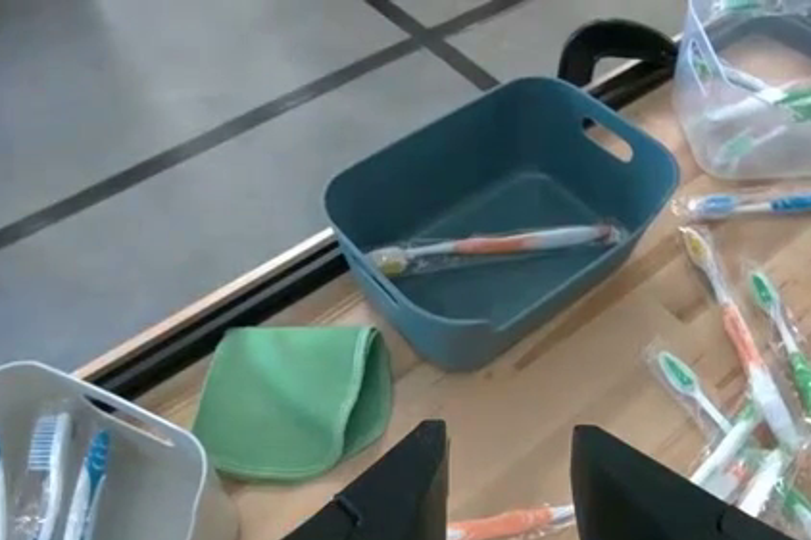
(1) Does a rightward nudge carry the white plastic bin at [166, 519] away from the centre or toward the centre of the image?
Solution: toward the centre
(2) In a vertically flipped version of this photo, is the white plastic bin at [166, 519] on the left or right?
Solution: left
